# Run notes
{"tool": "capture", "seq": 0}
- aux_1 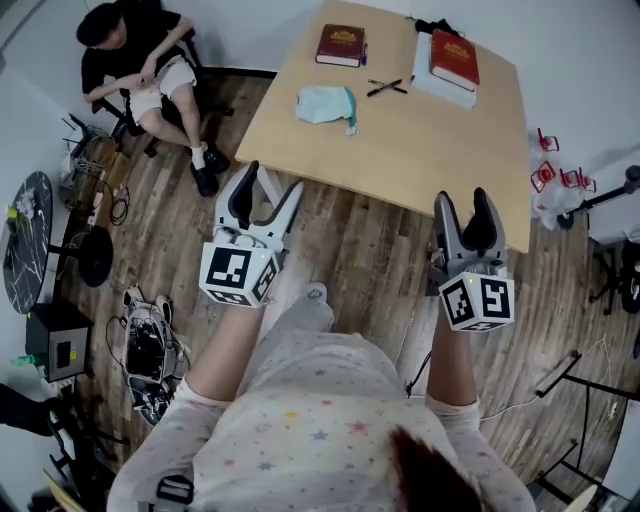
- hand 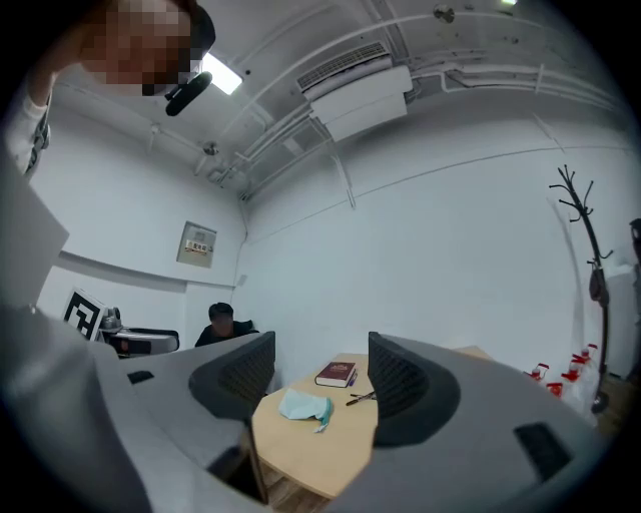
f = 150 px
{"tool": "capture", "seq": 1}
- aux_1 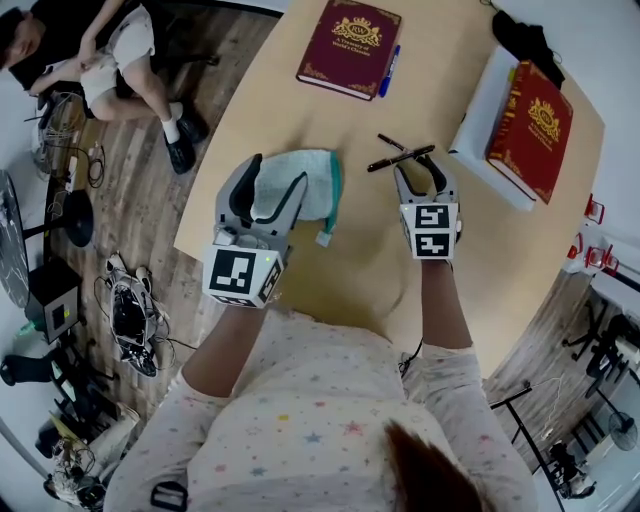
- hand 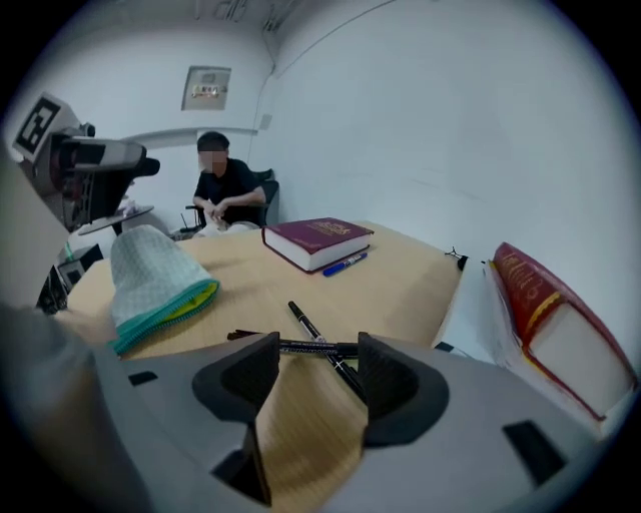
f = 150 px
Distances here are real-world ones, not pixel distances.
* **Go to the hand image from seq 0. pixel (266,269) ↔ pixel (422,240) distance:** 1623 millimetres
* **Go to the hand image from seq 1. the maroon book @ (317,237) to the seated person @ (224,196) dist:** 979 millimetres
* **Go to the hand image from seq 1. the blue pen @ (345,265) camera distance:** 276 millimetres
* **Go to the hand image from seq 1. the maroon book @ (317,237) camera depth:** 278 millimetres
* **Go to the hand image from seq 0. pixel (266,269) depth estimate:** 1779 millimetres
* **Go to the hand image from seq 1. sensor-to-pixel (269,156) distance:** 1349 millimetres
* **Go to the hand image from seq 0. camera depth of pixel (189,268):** 1465 millimetres
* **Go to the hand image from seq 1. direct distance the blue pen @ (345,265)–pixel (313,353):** 174 millimetres
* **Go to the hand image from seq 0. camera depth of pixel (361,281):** 1167 millimetres
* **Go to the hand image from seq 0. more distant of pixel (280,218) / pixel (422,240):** pixel (280,218)
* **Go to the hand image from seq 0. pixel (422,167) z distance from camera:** 1065 millimetres
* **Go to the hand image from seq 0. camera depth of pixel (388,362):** 67 millimetres
